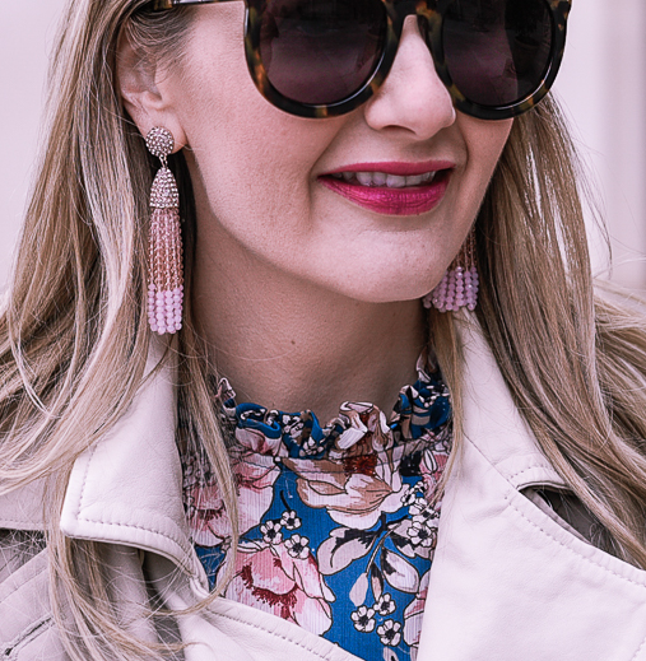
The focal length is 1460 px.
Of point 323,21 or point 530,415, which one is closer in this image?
point 323,21

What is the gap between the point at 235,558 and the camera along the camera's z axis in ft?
5.58

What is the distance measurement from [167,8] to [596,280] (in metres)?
0.78

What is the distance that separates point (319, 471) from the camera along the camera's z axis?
1.77 meters

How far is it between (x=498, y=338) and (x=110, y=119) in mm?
572

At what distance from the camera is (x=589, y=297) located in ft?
6.25

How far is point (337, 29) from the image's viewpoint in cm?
155

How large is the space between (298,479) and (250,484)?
0.06 meters

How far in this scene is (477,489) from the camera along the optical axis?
1.72m

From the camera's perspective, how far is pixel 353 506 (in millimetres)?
1748

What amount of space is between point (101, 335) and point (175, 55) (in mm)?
348

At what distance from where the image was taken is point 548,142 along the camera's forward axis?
1.94m

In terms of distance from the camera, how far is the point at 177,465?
5.63ft

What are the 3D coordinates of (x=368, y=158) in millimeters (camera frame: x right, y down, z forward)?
(51, -191, 1618)

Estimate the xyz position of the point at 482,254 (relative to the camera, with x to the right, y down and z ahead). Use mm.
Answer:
(213, -102, 1957)

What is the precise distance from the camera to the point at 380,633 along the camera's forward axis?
1685 mm

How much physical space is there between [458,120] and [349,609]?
1.88ft

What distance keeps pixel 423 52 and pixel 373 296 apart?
0.27 meters

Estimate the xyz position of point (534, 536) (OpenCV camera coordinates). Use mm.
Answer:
(243, 237, 1689)
